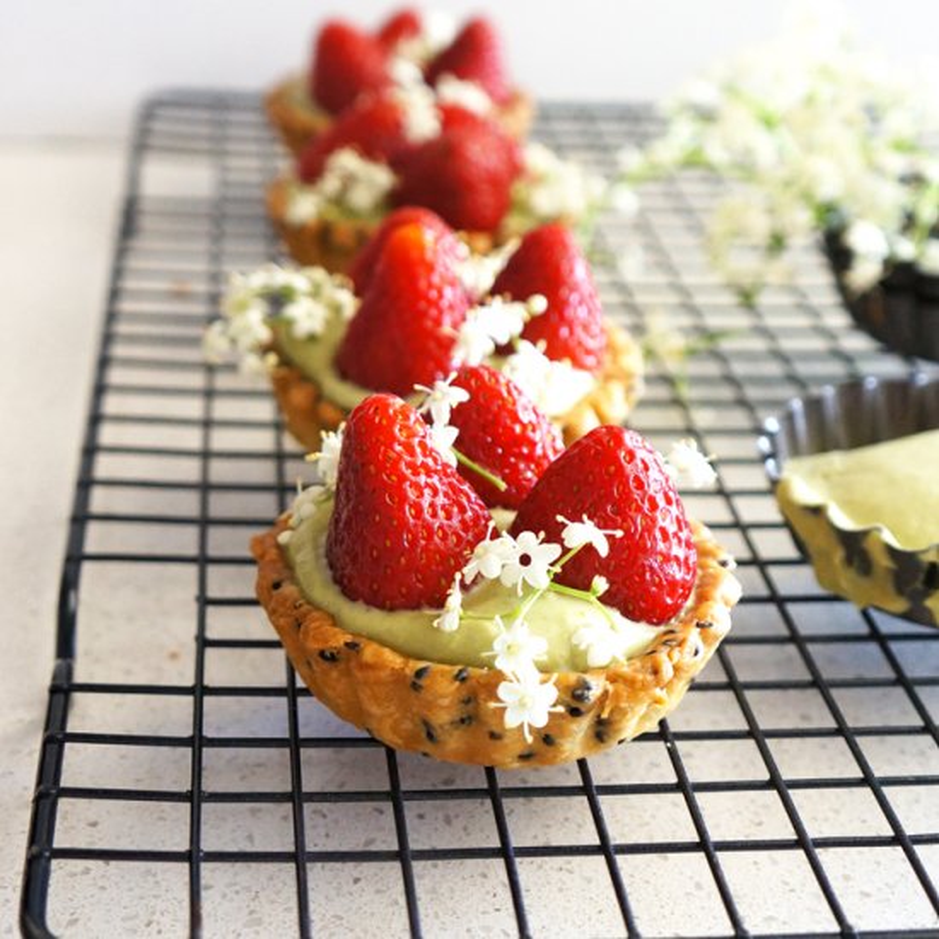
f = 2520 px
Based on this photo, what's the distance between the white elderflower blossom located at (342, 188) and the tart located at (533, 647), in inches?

9.2 in

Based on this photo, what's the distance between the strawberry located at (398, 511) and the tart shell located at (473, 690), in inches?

1.3 in

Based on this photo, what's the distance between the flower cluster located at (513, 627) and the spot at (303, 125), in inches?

12.4 in

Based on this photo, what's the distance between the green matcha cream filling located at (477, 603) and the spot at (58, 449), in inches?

7.3 in

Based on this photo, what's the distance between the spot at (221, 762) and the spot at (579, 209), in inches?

8.2 in

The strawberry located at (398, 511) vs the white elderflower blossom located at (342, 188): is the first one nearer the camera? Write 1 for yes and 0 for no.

1

